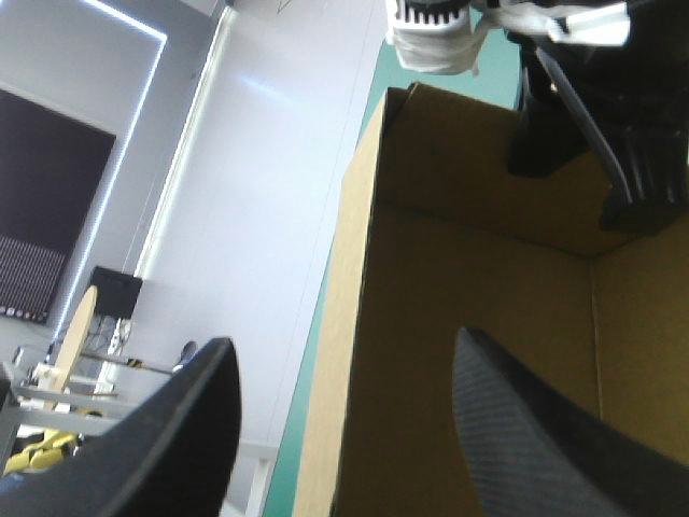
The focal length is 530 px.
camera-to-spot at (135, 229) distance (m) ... 4.588
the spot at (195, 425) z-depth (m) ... 0.088
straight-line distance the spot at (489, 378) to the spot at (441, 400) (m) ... 0.197
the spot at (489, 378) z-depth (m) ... 0.095
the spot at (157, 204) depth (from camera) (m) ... 4.668
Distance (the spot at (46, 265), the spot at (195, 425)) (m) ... 4.796
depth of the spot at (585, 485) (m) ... 0.063
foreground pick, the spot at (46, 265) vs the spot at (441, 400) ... spot at (441, 400)
